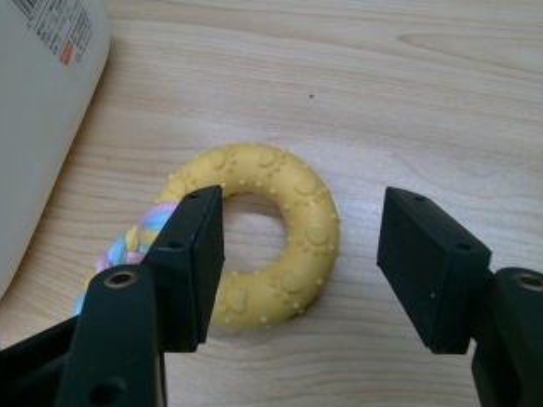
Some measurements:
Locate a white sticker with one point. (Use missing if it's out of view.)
(58, 29)
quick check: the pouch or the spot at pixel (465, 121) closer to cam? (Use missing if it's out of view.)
missing
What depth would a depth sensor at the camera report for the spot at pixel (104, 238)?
0.154 meters
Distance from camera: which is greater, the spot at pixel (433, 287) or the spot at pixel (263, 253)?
the spot at pixel (263, 253)
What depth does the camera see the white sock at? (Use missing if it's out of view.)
missing
